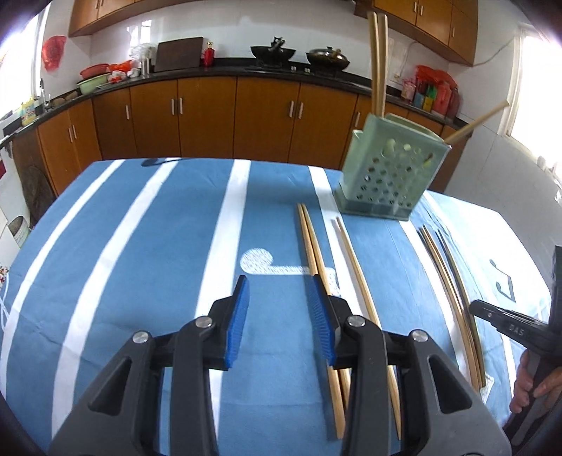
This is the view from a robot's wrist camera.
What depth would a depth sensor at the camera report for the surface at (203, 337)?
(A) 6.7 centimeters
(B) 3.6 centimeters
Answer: (A)
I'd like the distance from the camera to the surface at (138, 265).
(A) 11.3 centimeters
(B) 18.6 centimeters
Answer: (B)
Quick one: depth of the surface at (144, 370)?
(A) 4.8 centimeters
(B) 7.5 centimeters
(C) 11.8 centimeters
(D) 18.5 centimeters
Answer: (A)
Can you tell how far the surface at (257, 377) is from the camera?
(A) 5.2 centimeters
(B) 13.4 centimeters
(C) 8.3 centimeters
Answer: (B)
